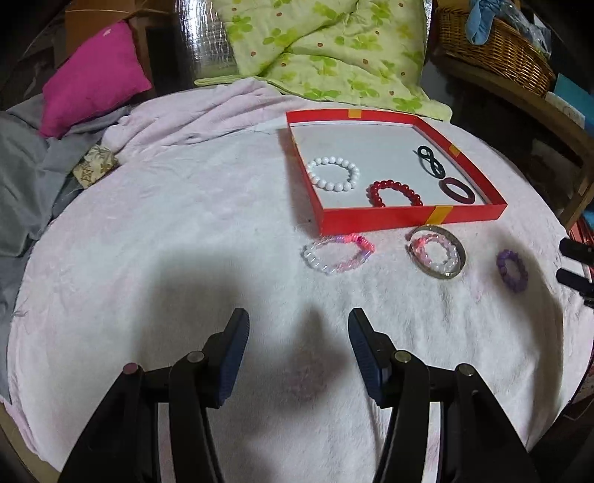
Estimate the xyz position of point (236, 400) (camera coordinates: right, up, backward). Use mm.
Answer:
(-38, -92, -120)

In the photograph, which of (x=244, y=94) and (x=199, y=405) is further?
(x=244, y=94)

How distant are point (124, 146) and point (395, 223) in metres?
0.569

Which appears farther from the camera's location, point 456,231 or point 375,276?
point 456,231

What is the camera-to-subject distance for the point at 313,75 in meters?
0.562

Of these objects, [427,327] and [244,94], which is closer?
[427,327]

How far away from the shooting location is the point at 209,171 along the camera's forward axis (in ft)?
0.919

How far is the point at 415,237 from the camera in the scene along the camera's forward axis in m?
0.200

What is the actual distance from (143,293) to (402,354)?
19.7 cm

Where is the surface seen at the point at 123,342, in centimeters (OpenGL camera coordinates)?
(-14.0, -7.1, -13.5)

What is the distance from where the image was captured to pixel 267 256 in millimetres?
191

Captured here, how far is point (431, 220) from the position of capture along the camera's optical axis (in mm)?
204

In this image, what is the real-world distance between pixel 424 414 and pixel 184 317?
0.163m

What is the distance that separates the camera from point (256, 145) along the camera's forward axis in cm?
32.3

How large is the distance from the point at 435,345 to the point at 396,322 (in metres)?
0.038

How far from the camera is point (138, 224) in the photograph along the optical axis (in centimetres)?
22.0

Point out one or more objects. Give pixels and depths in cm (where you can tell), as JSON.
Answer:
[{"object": "magenta pillow", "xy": [93, 78]}, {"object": "dark ring", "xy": [457, 190]}, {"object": "red tray", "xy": [408, 217], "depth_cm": 19.7}, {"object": "red bead bracelet", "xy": [395, 193]}, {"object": "purple bracelet", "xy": [512, 269]}, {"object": "wicker basket", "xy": [494, 52]}]

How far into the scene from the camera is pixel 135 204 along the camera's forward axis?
0.802ft
